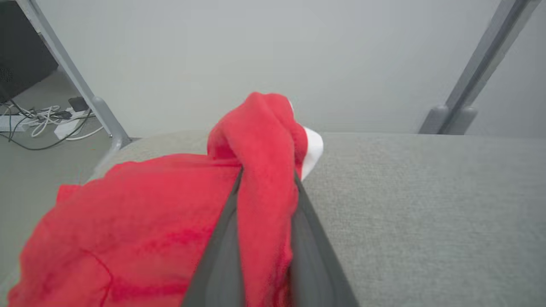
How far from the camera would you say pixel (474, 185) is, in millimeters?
Its depth is about 191 mm.
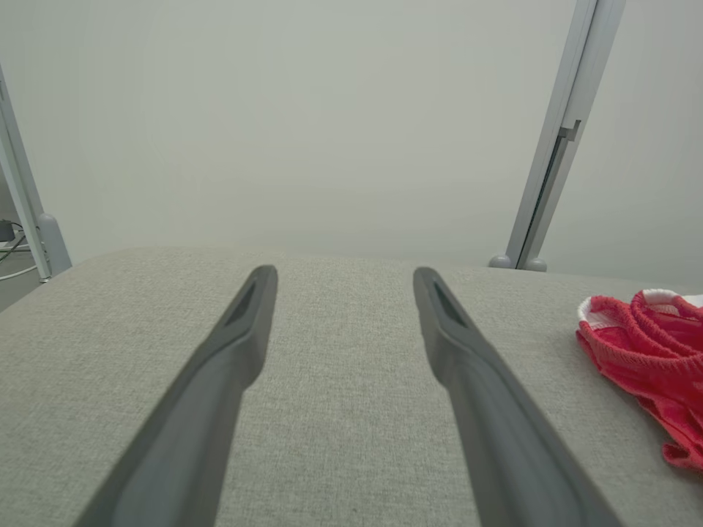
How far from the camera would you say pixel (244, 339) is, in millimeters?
Its depth is about 78 mm.
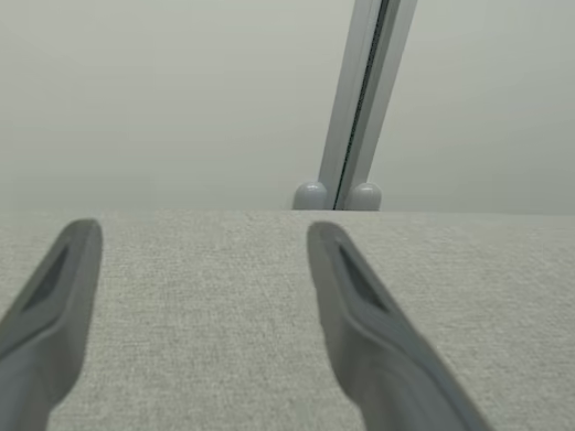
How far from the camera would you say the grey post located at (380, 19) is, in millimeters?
Its depth is about 583 mm.
